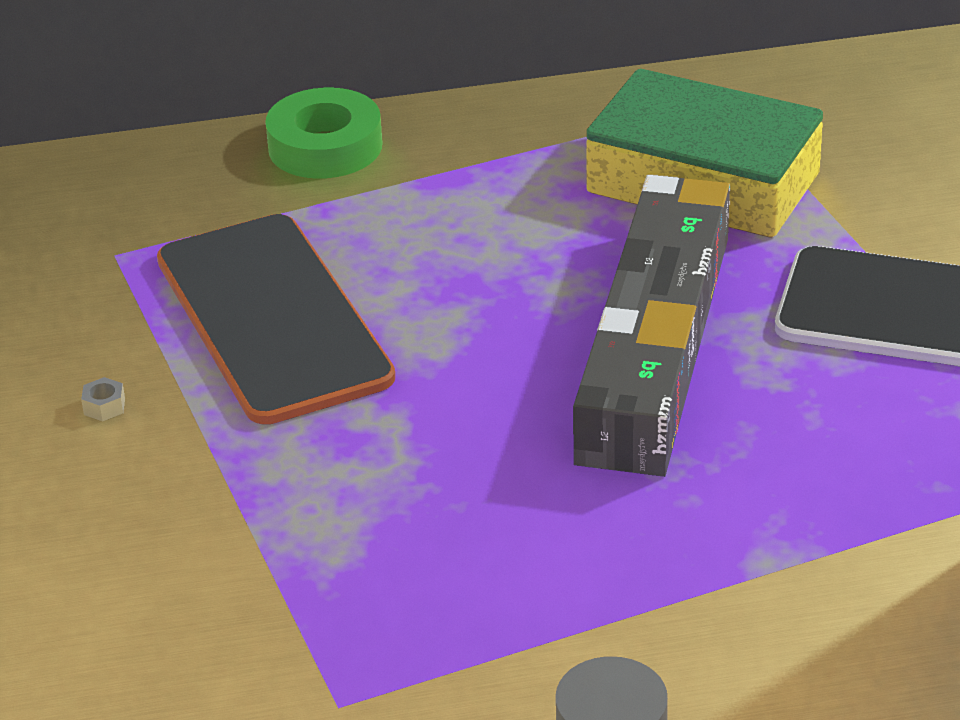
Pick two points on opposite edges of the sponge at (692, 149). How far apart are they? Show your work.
True size ≈ 12.6 cm
Edge pixels: (589, 126), (814, 177)
Apparent size = √((814 − 589)² + (177 − 126)²) = 231 px
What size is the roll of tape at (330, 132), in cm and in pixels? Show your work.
True size ≈ 6.3 cm
Edge pixels: (267, 137), (380, 129)
Apparent size = √((380 − 267)² + (137 − 129)²) = 113 px
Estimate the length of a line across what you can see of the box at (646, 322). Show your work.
True size ≈ 5.2 cm
Edge pixels: (603, 311), (701, 337)
Apparent size = √((701 − 603)² + (337 − 311)²) = 101 px
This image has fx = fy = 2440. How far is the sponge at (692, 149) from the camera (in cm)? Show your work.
Depth = focal length × true size / apparent size = 2440 × 12.6 / 231 = 133.1 cm
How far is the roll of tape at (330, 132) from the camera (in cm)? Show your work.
Depth = focal length × true size / apparent size = 2440 × 6.3 / 113 = 136.0 cm
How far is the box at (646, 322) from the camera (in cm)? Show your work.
Depth = focal length × true size / apparent size = 2440 × 5.2 / 101 = 125.6 cm
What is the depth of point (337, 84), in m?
1.637
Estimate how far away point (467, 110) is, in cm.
140.3
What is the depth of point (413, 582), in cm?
109.5
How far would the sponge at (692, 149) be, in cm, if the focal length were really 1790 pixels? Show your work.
Depth = focal length × true size / apparent size = 1790 × 12.6 / 231 = 97.6 cm
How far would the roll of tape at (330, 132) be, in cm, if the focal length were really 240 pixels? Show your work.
Depth = focal length × true size / apparent size = 240 × 6.3 / 113 = 13.4 cm
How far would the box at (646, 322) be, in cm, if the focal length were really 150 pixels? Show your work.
Depth = focal length × true size / apparent size = 150 × 5.2 / 101 = 7.7 cm
